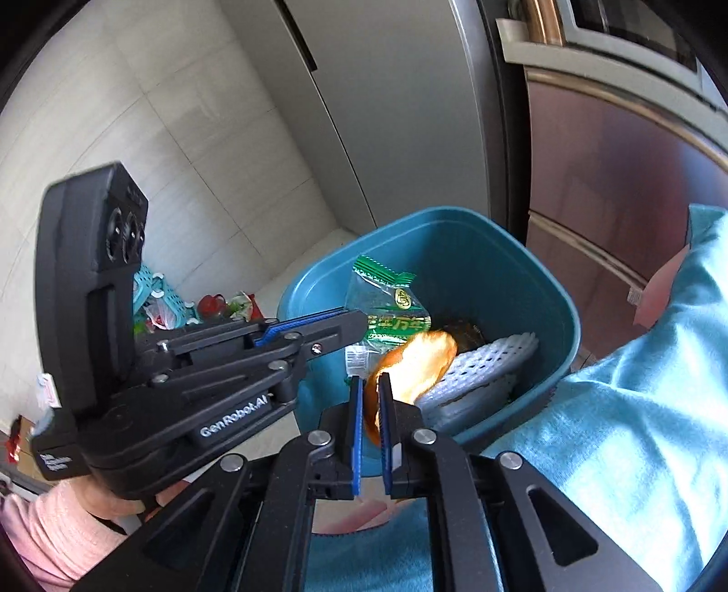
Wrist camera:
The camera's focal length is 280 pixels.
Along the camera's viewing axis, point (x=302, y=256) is 142 centimetres out.
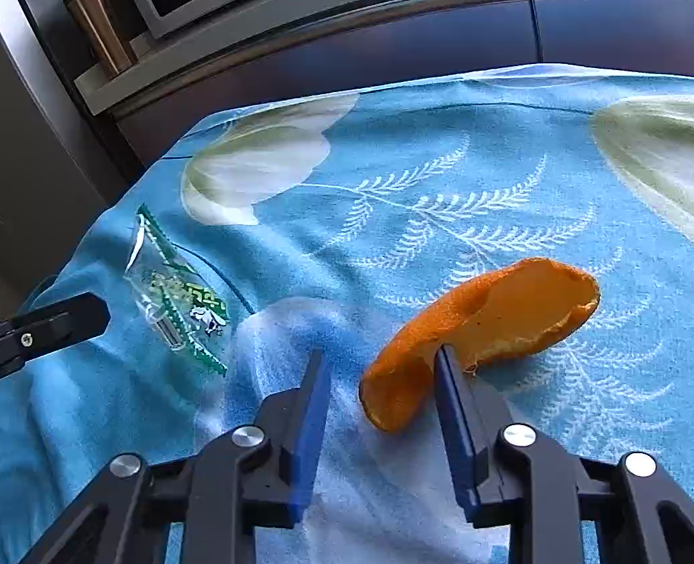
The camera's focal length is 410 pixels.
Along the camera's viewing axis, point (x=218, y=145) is 34 centimetres out.
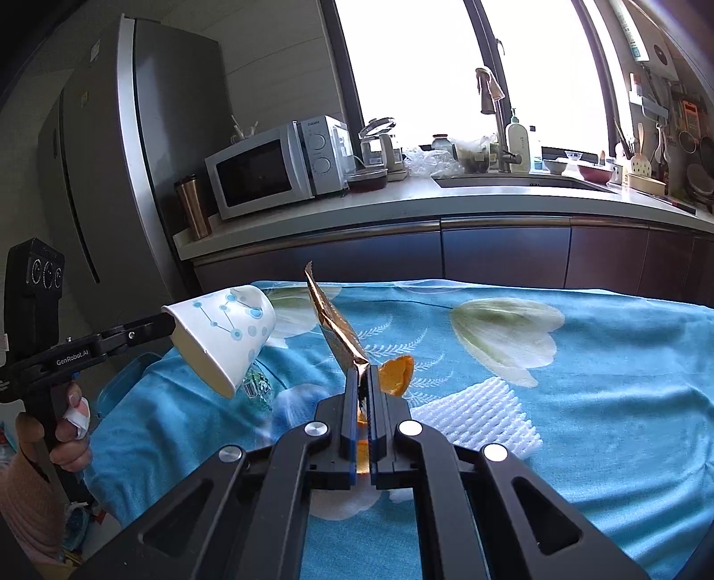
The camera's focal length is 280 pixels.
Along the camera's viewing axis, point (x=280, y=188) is 75 centimetres out.
